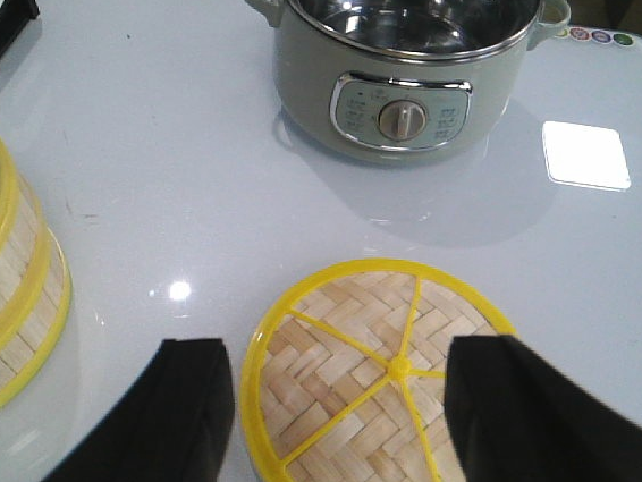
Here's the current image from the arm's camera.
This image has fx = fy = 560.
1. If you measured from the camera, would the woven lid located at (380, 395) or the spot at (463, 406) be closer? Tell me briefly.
The spot at (463, 406), by the look of it.
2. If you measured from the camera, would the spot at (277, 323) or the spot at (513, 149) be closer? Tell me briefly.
The spot at (277, 323), by the look of it.
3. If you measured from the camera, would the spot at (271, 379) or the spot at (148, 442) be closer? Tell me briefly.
The spot at (148, 442), by the look of it.
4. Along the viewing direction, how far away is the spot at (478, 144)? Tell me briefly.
594 millimetres or so.
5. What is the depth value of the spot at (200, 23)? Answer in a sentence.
It's 683 millimetres away.
